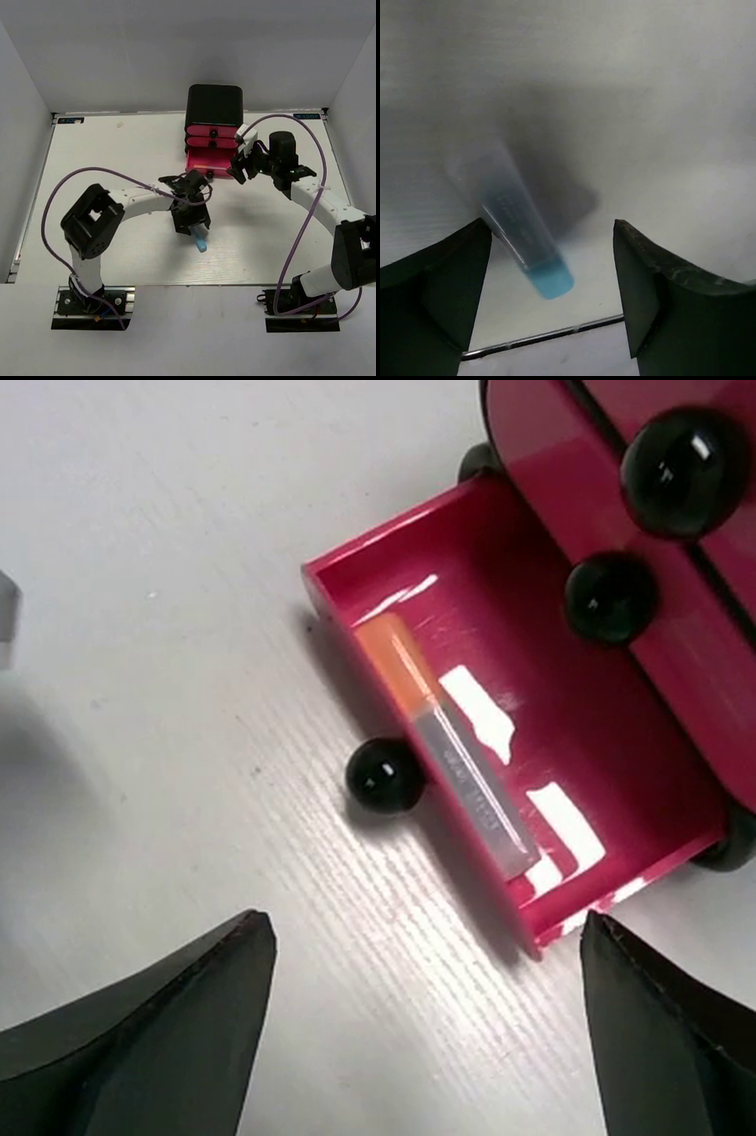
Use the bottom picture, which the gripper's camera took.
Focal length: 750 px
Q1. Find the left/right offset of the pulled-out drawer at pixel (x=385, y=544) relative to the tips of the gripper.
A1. Measured sideways from the fingers, the position of the pulled-out drawer at pixel (x=385, y=544) is 2.4 centimetres to the left.

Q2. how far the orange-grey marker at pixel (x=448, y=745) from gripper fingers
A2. From the end effector fingertips to the orange-grey marker at pixel (x=448, y=745) it is 15.6 centimetres.

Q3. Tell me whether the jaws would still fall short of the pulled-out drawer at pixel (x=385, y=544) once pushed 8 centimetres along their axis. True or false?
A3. True.

